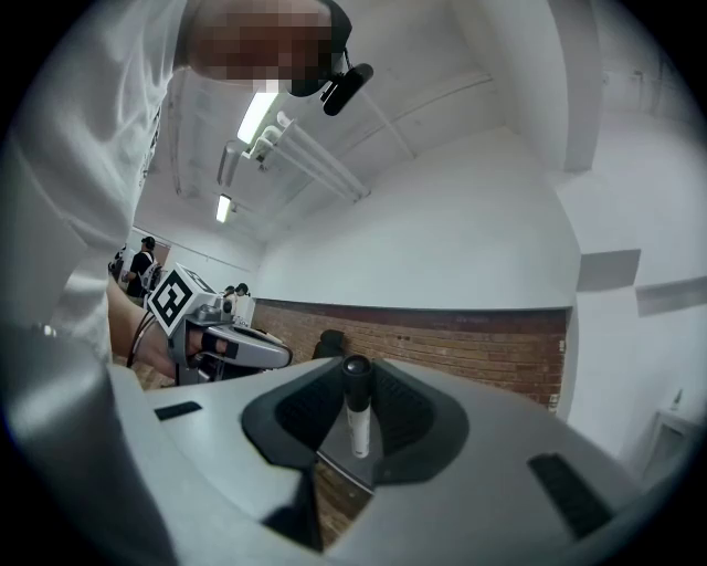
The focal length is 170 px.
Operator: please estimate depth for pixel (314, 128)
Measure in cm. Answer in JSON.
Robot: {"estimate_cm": 143.8}
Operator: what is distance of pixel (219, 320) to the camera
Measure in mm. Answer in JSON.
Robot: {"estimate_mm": 190}
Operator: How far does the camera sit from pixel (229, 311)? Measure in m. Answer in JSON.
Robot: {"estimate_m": 0.215}
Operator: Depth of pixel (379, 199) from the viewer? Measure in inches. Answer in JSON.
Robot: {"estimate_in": 68.1}
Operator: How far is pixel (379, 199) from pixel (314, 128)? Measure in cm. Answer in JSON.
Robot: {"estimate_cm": 109.6}
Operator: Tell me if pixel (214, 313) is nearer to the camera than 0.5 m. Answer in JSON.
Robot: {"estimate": true}
